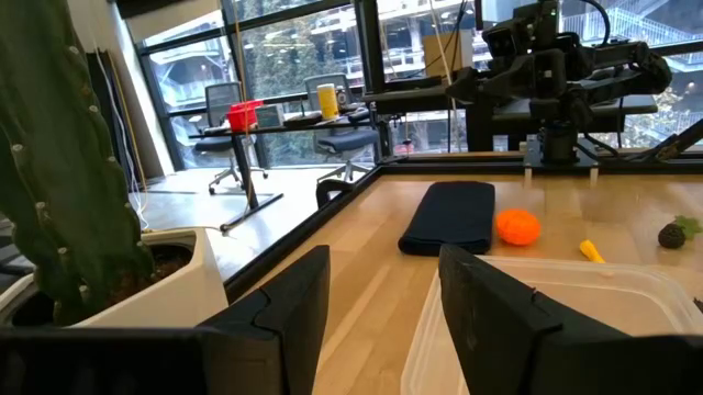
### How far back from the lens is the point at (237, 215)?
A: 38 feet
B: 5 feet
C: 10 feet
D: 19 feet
C: 10 feet

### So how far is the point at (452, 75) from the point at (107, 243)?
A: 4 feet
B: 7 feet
A: 4 feet

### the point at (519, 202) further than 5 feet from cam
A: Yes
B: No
B: No

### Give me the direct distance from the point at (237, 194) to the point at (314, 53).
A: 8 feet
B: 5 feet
B: 5 feet

